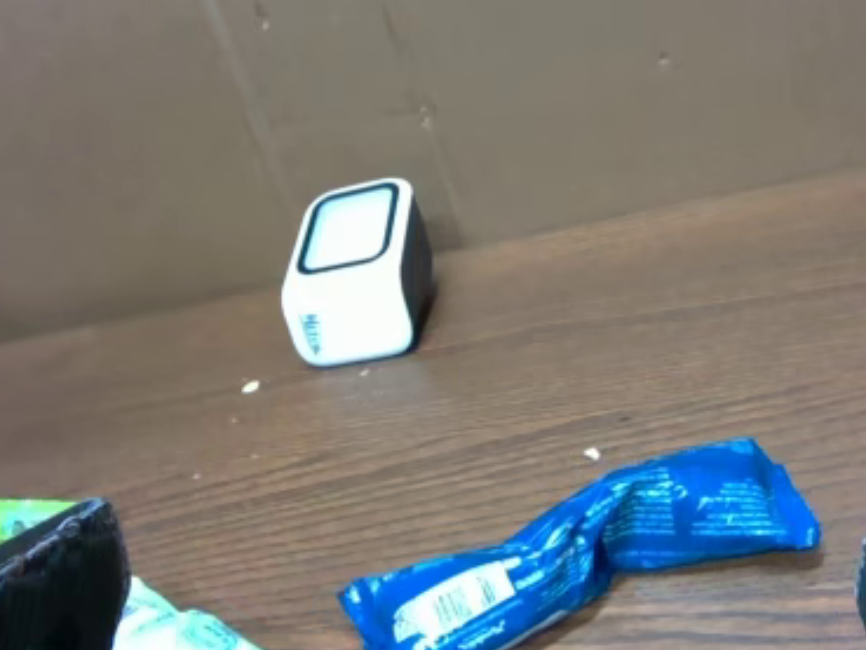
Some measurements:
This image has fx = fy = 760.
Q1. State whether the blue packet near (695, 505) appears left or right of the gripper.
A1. Right.

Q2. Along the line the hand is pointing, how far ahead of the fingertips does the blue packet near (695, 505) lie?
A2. 0.161 m.

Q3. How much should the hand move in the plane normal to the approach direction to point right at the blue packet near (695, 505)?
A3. 0.080 m right, 0.139 m down.

